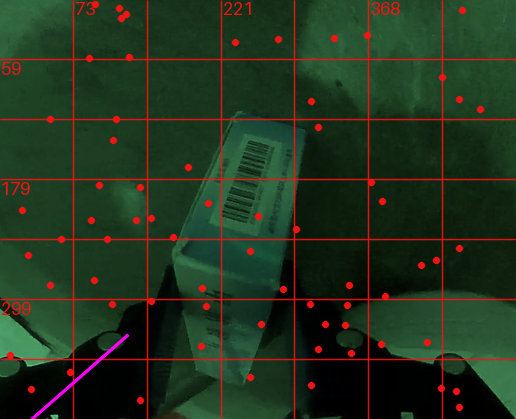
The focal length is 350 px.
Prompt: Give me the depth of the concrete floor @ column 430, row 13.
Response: 82 mm

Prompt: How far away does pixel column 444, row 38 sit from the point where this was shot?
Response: 86 mm

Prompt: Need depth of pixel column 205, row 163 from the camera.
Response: 152 mm

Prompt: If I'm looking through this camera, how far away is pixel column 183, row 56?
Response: 117 mm

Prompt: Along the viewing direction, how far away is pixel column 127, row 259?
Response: 241 mm

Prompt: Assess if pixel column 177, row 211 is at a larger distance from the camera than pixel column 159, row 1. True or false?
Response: true

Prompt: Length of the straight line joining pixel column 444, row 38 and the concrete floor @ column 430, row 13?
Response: 9 mm

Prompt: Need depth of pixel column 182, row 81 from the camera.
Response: 125 mm

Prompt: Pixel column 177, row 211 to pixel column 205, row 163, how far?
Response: 41 mm

